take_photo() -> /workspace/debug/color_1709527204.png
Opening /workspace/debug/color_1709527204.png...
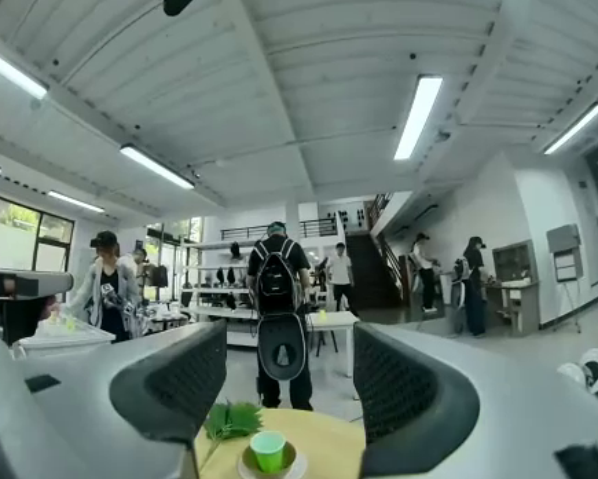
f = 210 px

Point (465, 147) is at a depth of 2.53 meters.
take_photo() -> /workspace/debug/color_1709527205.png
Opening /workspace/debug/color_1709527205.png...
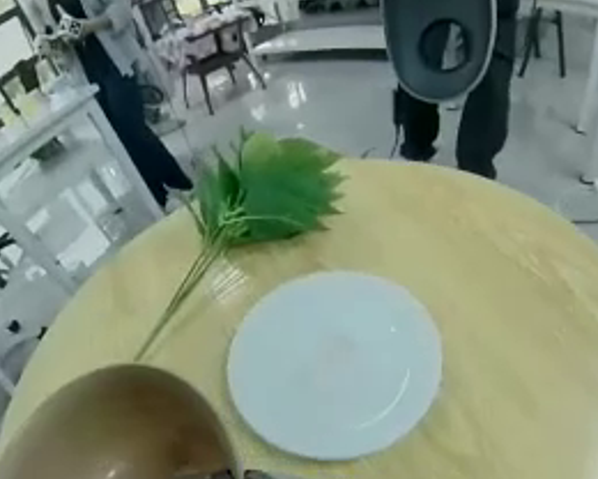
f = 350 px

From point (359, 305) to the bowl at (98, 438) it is 0.20 meters.
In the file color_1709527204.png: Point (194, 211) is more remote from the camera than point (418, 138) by 2.40 meters.
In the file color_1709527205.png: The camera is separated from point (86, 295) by 0.35 meters.
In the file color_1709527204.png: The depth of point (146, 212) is 4.02 meters.
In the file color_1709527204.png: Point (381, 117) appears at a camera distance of 2.10 meters.
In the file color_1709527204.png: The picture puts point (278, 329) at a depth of 1.43 meters.
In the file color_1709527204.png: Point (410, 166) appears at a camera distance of 3.18 meters.
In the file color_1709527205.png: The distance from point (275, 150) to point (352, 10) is 3.89 meters.
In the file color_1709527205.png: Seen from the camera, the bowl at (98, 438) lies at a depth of 0.11 meters.
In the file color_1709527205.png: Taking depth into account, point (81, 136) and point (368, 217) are 1.49 meters apart.
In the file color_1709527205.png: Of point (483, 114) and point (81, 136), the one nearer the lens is point (483, 114).
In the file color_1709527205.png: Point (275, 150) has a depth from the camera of 0.31 meters.
